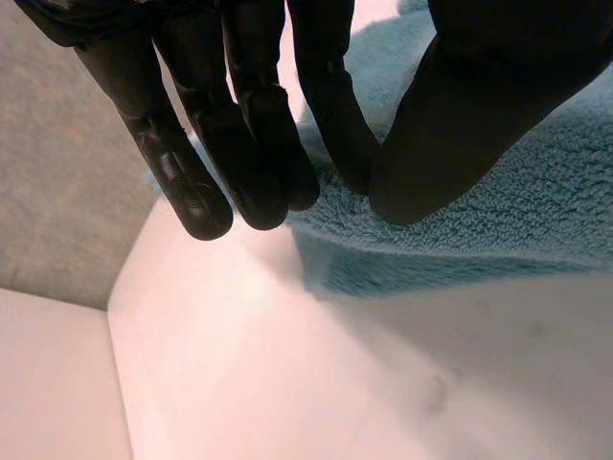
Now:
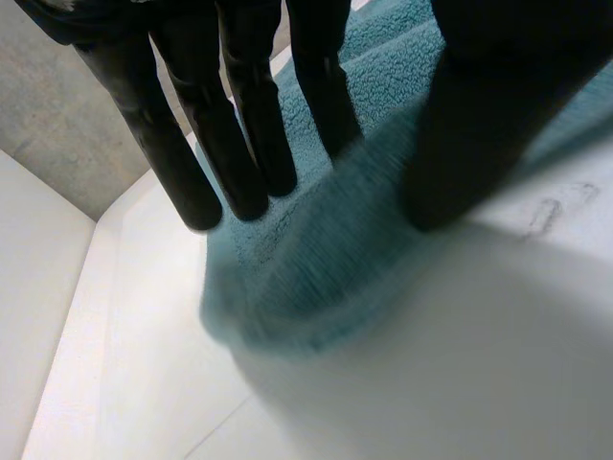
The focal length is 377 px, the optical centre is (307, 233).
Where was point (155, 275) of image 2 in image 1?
[191, 392]
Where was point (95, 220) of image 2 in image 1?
[104, 310]
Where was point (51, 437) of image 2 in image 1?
out of view
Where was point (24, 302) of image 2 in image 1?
[92, 433]
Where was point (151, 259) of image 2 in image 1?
[180, 372]
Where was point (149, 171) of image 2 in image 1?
[133, 250]
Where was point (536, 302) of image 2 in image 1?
out of view
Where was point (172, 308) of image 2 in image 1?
[218, 431]
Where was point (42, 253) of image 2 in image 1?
[81, 376]
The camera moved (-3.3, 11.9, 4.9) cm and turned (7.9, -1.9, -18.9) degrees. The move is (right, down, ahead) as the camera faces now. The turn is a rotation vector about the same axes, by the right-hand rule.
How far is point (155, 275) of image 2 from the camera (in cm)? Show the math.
In image 1: (191, 392)
Lens distortion: small
Corrected for the turn = (191, 392) rotated by (-7.9, 1.9, 18.9) degrees = (141, 406)
Parallax in y = 406 - 275 = 131 px
Pixels from centre = 406 - 233 = 173 px
Depth = (focal length * move down - pixels from centre * move ahead) / parallax = (377 * 11.9 - 173 * 4.9) / 131 = (4486.3 - 847.7) / 131 = 3638.6 / 131 = 27.8 cm
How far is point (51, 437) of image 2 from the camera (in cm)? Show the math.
In image 1: out of view, so can't triangulate
Estimated depth: about 21.5 cm
